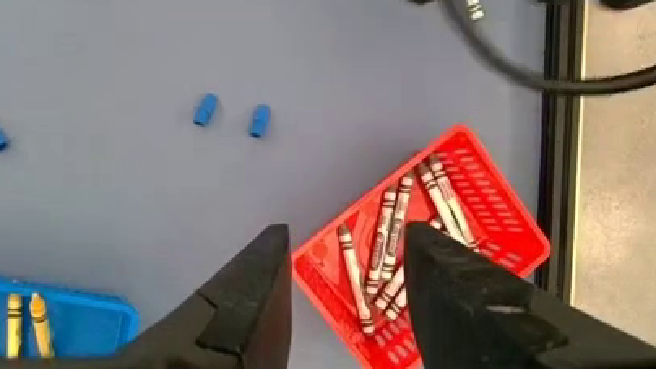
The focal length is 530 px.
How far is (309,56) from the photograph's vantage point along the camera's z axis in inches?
15.41

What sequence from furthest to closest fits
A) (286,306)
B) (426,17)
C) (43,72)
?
(426,17), (43,72), (286,306)

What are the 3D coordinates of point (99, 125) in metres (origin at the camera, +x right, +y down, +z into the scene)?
(-0.161, -0.041, 0.365)

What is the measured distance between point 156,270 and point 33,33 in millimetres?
187

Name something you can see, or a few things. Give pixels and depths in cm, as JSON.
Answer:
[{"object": "red tray", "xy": [505, 221], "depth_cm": 39.1}]

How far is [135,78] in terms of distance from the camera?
0.37m

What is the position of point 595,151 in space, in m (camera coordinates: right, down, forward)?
(0.684, -0.085, 1.400)

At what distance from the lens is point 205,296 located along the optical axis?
7.3 cm

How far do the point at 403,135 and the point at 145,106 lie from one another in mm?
192

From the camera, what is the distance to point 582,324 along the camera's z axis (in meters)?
0.07

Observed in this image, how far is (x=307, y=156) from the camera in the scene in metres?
0.40

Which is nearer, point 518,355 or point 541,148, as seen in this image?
point 518,355

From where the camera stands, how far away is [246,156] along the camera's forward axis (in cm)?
38.7

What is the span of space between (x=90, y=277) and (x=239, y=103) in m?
0.16

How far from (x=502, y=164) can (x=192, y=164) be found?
0.24m

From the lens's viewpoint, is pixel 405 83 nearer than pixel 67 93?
No

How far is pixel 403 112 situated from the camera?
40.9cm

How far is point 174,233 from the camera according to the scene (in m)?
0.38
